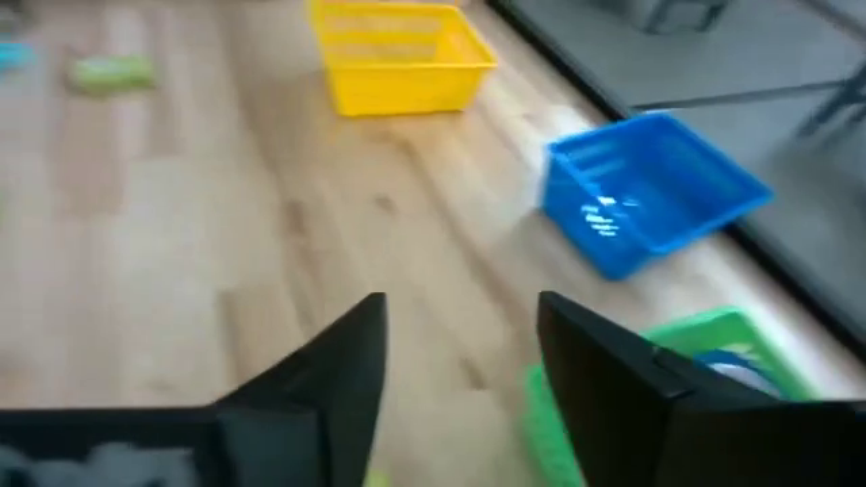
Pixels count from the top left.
Relative to the fingertips, the closer of the green tray at <704, 344> and the blue tray at <650, 176> is the green tray.
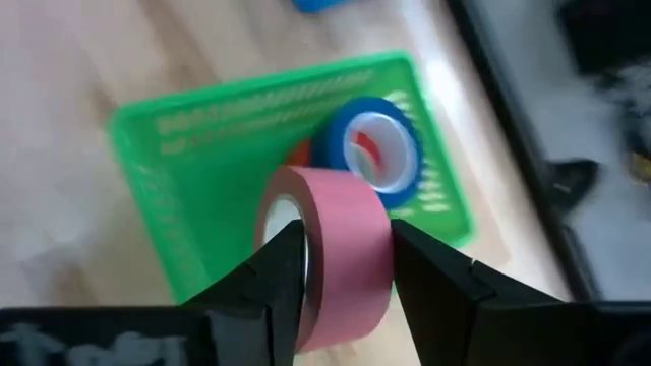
Relative to the fingertips, the closer of the blue tape roll at <371, 147> and the red tape roll at <341, 255> is the red tape roll.
